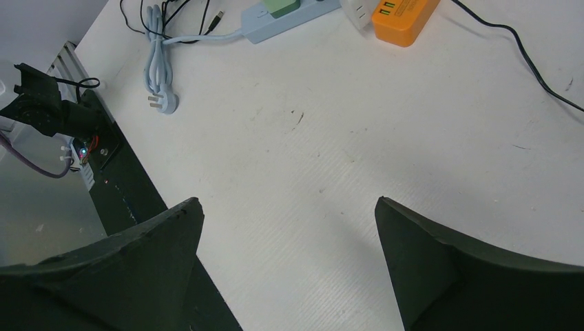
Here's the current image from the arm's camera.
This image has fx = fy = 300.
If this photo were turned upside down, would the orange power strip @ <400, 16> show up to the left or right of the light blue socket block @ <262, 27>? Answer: left
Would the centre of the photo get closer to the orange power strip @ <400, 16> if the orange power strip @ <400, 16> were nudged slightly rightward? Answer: no
